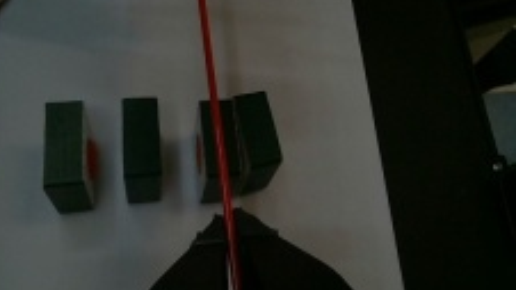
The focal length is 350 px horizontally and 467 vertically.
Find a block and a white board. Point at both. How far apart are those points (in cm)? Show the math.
Block: at (142, 135), depth: about 17.6 cm
White board: at (101, 12), depth: about 23.9 cm
Offset across the image: about 8.1 cm
Depth offset = 23.9 - 17.6 = 6.3 cm
Distance = sqrt(offset across the image^2 + depth offset^2) = sqrt(8.1^2 + 6.3^2) = 10.3 cm
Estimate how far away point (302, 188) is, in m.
0.224
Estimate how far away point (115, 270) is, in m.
0.193
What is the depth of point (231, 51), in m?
0.246
